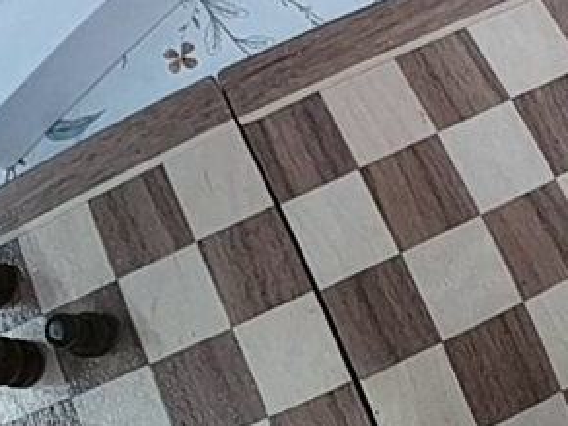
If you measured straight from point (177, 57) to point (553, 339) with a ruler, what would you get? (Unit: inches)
6.9 inches
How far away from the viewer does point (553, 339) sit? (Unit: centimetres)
19.6 centimetres
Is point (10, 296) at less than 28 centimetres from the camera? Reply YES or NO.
YES
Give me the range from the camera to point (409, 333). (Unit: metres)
0.201 metres
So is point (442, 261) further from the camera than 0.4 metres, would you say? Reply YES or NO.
NO
